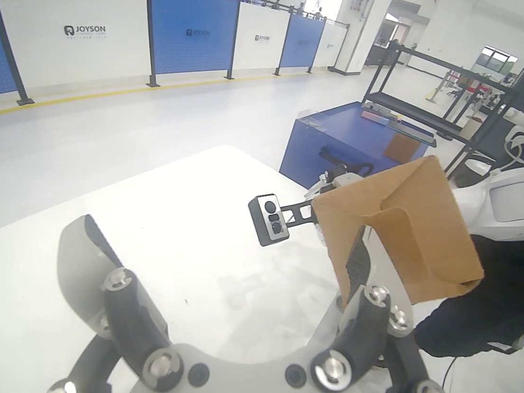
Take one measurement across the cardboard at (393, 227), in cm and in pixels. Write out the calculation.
Real span ≈ 8.8 cm
Endpoints: (375, 174), (419, 302)
Apparent span = √((419 − 375)² + (302 − 174)²) = 135 px
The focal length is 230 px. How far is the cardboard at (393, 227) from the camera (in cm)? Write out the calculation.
Distance from the camera = focal length × real span ÷ apparent span = 230 × 8.8 ÷ 135 = 15.0 cm
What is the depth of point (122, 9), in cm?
232.1
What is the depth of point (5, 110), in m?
2.021
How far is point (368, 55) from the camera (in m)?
5.771
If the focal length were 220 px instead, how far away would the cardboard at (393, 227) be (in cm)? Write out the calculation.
Distance from the camera = focal length × real span ÷ apparent span = 220 × 8.8 ÷ 135 = 14.3 cm
